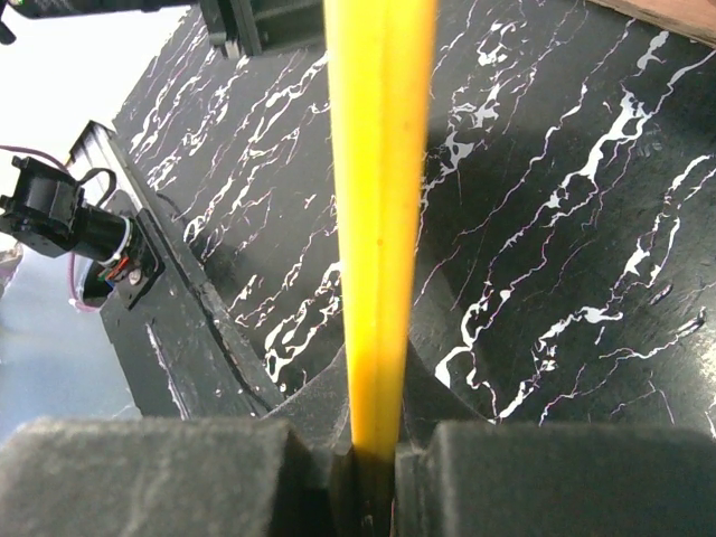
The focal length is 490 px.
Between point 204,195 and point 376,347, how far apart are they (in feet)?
1.76

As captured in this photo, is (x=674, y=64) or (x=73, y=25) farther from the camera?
(x=73, y=25)

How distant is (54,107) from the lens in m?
0.78

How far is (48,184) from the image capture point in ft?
1.72

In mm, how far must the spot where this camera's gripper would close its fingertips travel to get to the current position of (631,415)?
186

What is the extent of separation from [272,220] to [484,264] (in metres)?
0.23

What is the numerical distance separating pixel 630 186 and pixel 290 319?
0.28 meters

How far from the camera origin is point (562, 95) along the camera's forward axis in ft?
1.09

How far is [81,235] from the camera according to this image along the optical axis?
564 mm

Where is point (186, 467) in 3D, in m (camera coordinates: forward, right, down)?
(0.033, -0.012, 0.013)

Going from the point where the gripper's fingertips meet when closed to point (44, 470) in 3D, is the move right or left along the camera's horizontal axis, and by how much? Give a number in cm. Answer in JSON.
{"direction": "left", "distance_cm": 2.1}

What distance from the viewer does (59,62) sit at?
2.424 feet

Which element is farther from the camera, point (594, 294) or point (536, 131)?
point (536, 131)

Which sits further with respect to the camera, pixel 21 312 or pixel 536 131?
pixel 21 312

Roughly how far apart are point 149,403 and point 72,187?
0.25 m

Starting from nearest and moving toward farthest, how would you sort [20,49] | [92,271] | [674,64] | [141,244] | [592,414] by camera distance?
[592,414]
[674,64]
[141,244]
[92,271]
[20,49]

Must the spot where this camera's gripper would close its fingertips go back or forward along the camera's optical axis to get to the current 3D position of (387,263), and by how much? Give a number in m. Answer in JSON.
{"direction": "back", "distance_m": 0.094}

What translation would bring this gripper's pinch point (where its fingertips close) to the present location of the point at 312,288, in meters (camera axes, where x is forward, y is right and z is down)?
(0.267, -0.038, -0.002)

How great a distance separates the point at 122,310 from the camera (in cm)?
58.7

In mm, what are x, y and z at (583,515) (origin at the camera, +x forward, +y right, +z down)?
(30, 14, 16)

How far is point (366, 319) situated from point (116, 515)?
3.5 cm

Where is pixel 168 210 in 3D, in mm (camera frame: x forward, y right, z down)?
(600, -229, -70)

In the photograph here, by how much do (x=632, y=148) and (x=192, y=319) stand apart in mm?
416

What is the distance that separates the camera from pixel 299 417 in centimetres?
8.0

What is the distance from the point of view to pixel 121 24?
2.440 ft

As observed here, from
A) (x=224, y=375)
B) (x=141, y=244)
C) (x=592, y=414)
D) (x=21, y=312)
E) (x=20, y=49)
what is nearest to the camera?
(x=592, y=414)

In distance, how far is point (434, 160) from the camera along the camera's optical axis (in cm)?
38.2
